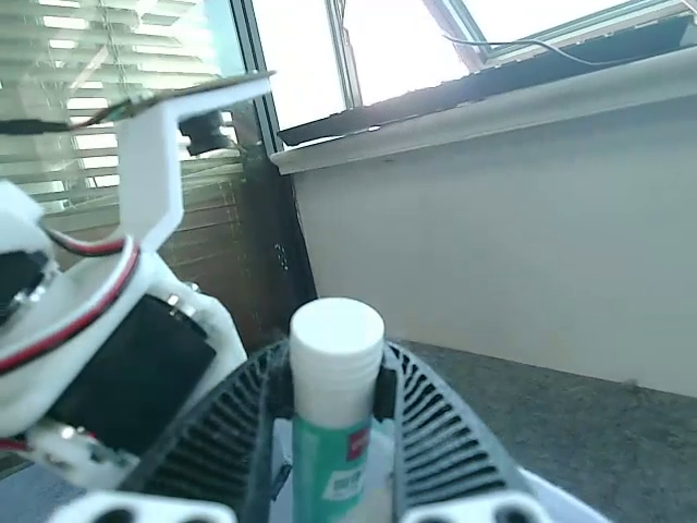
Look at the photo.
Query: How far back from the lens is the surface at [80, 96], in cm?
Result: 68.2 cm.
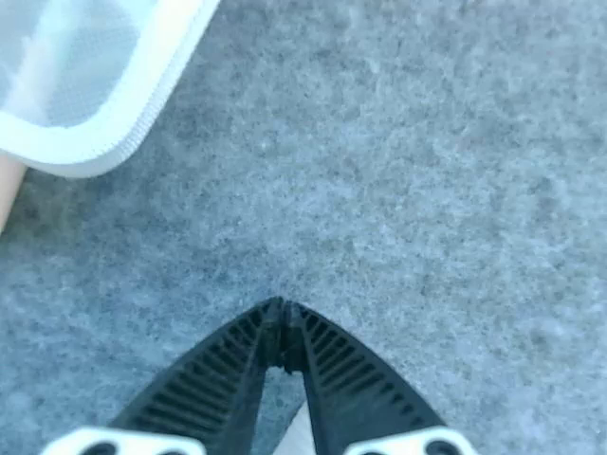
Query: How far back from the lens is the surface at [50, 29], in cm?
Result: 15.1 cm.
